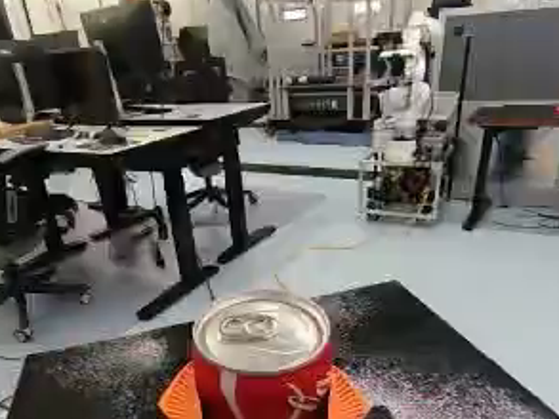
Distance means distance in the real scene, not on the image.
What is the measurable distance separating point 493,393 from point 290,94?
6074 millimetres

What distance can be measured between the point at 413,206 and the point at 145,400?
2.77 m

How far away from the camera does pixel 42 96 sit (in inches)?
104.62

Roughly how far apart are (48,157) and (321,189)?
8.009 ft

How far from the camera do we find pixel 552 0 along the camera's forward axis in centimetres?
301.6

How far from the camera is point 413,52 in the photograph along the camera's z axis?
282.6cm

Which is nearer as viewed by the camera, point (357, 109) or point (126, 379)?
point (126, 379)

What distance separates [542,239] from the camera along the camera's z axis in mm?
2732

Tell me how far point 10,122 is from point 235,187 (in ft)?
4.24

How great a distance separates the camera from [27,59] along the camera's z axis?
8.532 ft

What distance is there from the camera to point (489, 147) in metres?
2.86

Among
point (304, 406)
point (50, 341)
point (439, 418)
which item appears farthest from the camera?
point (50, 341)

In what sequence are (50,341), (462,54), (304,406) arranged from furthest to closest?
(462,54) → (50,341) → (304,406)

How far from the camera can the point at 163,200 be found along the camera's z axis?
151.00 inches

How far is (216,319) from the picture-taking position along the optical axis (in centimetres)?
18.4

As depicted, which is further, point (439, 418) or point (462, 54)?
point (462, 54)

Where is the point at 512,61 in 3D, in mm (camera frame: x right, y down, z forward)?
(1445, -883, 3154)

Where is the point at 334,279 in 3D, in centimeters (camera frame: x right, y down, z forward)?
(29.1, 36.9, 238.5)

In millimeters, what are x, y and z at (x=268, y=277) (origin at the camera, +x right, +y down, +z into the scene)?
(-62, 369, 2446)

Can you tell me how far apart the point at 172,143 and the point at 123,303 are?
0.85 m

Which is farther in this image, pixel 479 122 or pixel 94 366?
pixel 479 122

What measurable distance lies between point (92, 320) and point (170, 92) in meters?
1.41

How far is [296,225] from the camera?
3.17m
